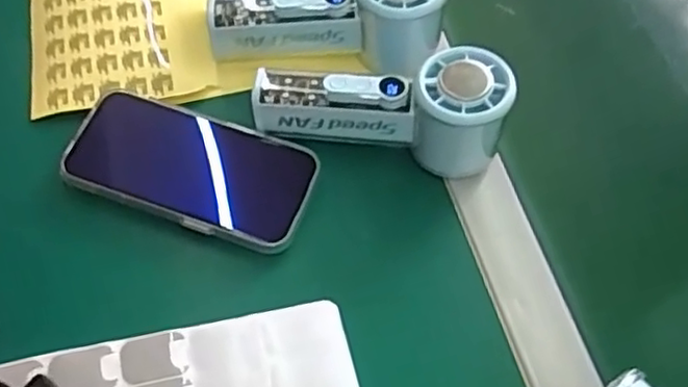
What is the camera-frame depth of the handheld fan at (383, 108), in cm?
41.9
